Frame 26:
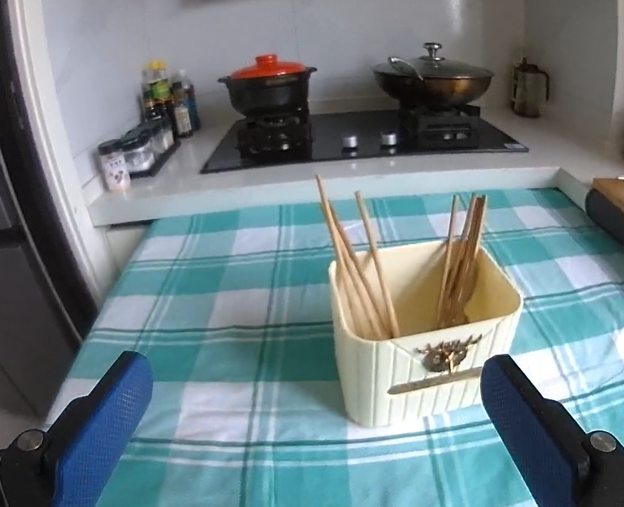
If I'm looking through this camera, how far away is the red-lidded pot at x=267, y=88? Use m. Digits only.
0.870
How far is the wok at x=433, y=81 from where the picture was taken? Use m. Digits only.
0.804
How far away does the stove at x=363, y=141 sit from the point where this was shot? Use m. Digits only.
0.904
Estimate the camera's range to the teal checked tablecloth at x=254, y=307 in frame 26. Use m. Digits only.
0.533
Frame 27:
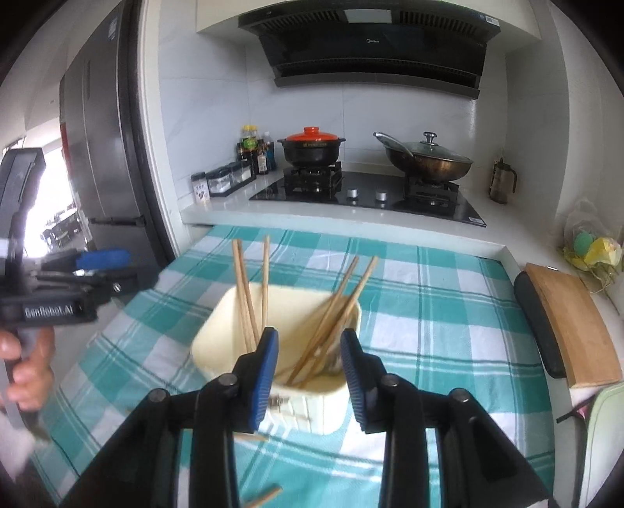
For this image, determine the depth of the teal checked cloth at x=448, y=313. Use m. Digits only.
0.391
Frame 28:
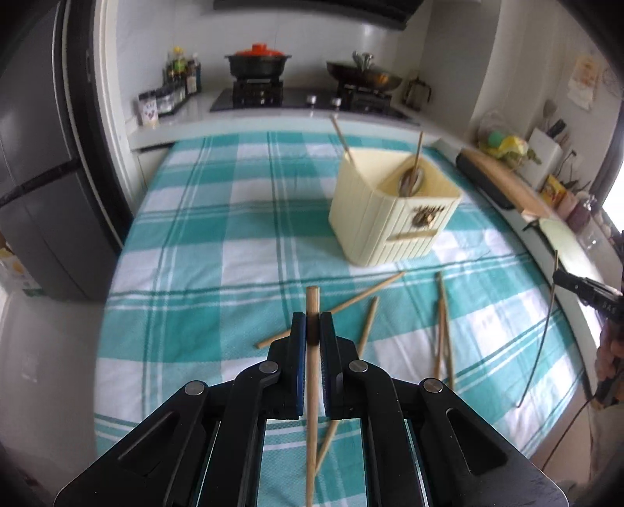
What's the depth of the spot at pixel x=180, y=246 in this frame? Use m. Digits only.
0.330
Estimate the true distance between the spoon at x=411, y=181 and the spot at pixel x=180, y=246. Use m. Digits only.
0.389
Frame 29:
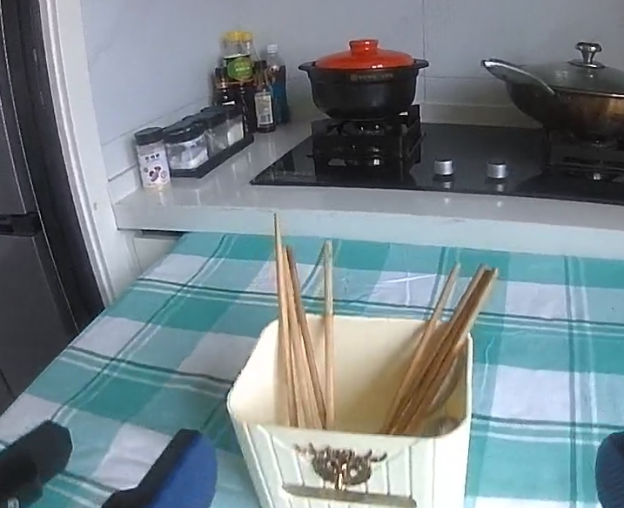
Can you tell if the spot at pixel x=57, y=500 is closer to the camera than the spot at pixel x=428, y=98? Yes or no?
Yes.
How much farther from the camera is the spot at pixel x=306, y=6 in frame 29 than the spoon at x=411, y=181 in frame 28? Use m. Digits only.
0.878
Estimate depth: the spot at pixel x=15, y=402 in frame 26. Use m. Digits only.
1.112
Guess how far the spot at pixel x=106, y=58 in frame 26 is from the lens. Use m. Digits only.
0.825
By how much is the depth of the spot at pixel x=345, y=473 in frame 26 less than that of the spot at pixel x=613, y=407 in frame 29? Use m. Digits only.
0.127
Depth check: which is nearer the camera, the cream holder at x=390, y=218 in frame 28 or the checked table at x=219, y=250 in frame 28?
cream holder
